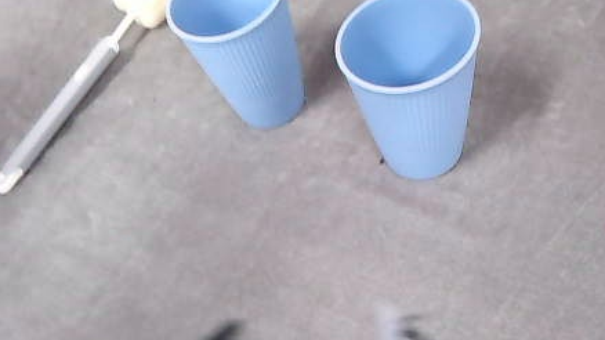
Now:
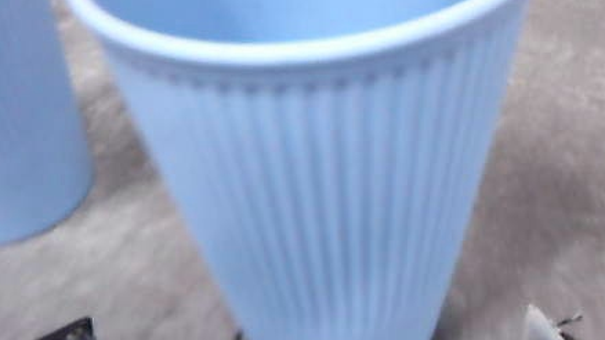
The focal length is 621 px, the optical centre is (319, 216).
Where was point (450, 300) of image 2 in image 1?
[469, 141]
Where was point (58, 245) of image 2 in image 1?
[298, 126]
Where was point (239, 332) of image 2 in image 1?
[382, 158]
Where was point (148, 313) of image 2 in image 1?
[344, 153]
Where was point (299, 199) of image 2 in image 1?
[407, 118]
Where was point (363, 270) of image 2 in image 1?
[427, 135]
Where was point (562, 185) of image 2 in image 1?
[527, 84]
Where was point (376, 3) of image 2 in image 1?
[432, 33]
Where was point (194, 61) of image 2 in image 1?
[381, 90]
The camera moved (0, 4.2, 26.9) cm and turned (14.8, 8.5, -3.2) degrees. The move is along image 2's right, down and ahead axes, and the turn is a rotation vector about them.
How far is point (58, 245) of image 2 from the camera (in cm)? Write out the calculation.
Match in image 1: (298, 126)
Lens distortion: small
Corrected for the turn = (298, 126) rotated by (-14.8, -8.5, 3.2) degrees = (205, 284)
Parallax in x = 205 - 58 = 147 px
Pixels from centre = 205 - 319 = -114 px
Depth = (focal length × move right - pixels from centre × move ahead) / parallax = (621 × 0 - (-114) × 26.9) / 147 = (0 - (-3066.6)) / 147 = 3066.6 / 147 = 20.9 cm
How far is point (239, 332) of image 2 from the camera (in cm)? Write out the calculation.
Match in image 1: (382, 158)
Lens distortion: small
Corrected for the turn = (382, 158) rotated by (-14.8, -8.5, 3.2) degrees = (288, 321)
Parallax in x = 288 - 239 = 49 px
Pixels from centre = 288 - 319 = -31 px
Depth = (focal length × move right - pixels from centre × move ahead) / parallax = (621 × 0 - (-31) × 26.9) / 49 = (0 - (-833.9)) / 49 = 833.9 / 49 = 17.0 cm
